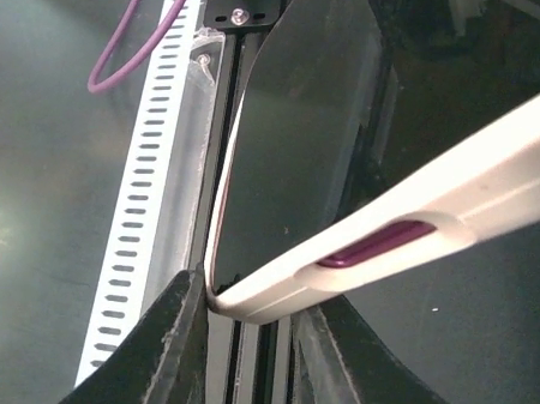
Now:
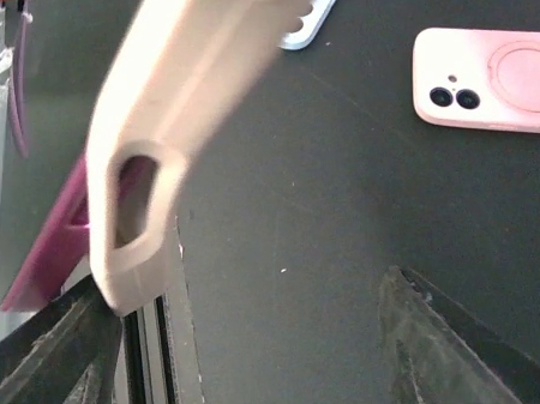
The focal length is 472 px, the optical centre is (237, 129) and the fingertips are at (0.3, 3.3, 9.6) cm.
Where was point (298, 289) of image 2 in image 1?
[447, 334]
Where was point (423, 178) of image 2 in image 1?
out of view
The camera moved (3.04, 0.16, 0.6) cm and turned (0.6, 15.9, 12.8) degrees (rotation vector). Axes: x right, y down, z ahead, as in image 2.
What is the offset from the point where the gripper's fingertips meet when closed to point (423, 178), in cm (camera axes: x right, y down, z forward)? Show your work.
In image 1: out of view, so can't triangulate
Depth by eye ≈ 31.3 cm
Right of the camera = (x − centre x) × depth / focal length = (423 − 237) × 31.3 / 472 = 12.3 cm
Down from the camera = (y − centre y) × depth / focal length = (178 − 129) × 31.3 / 472 = 3.2 cm
Offset = (right, down, depth) − fingertips = (12.3, 3.2, 31.3) − (0.3, 3.3, 9.6) = (12.0, -0.1, 21.7) cm
Is that point where the fingertips would close? no
